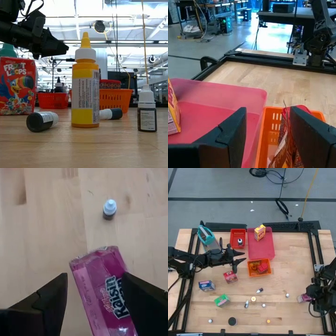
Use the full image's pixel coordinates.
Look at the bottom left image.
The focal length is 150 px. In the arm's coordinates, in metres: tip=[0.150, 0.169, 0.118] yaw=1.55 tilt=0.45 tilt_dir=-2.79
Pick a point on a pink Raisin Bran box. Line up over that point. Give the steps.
Pink Raisin Bran box: pixel (106, 290)
Where the gripper would land: (95, 277)
Error right in the image ~ 0.008 m
Error up in the image ~ -0.010 m
Image right, in the arm's axes = (cos(yaw), sin(yaw)) = (cos(1.55), sin(1.55)) = (0.021, 1.000)
Image up, in the arm's axes = (-sin(yaw), cos(yaw)) = (-1.000, 0.021)
Move = error right * image right + error up * image up = 0.008 * (0.021, 1.000) + (-0.010) * (-1.000, 0.021) = (0.010, 0.008) m
Target = tip + move = (0.150, 0.169) + (0.010, 0.008) = (0.160, 0.177) m
Length of the move = sqrt(0.010**2 + 0.008**2) = 0.013 m
Lined up already (within 0.02 m)? 0.013 < 0.02, so yes
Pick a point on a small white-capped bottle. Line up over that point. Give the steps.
Small white-capped bottle: pixel (109, 209)
Where the gripper would land: (95, 277)
Error right in the image ~ 0.012 m
Error up in the image ~ 0.080 m
Image right, in the arm's axes = (cos(yaw), sin(yaw)) = (cos(1.55), sin(1.55)) = (0.021, 1.000)
Image up, in the arm's axes = (-sin(yaw), cos(yaw)) = (-1.000, 0.021)
Move = error right * image right + error up * image up = 0.012 * (0.021, 1.000) + 0.080 * (-1.000, 0.021) = (-0.080, 0.014) m
Target = tip + move = (0.150, 0.169) + (-0.080, 0.014) = (0.070, 0.183) m
Length of the move = sqrt((-0.080)**2 + 0.014**2) = 0.081 m
Lined up already (within 0.02 m)? 0.081 >= 0.02, so no
